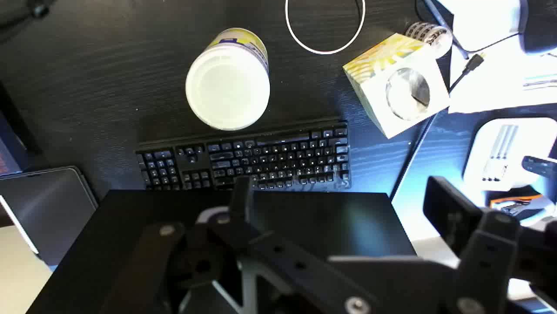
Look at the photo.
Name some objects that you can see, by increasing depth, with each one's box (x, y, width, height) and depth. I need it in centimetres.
1. white lidded container: [185, 28, 85, 102]; 40.3 cm
2. tape roll: [405, 22, 48, 36]; 51.1 cm
3. yellow white box: [343, 33, 107, 105]; 51.2 cm
4. black cable: [389, 55, 95, 147]; 60.6 cm
5. black box: [0, 112, 30, 63]; 60.8 cm
6. white paper: [442, 0, 115, 113]; 63.4 cm
7. black keyboard: [136, 120, 215, 71]; 64.8 cm
8. black tablet: [0, 167, 97, 99]; 69.8 cm

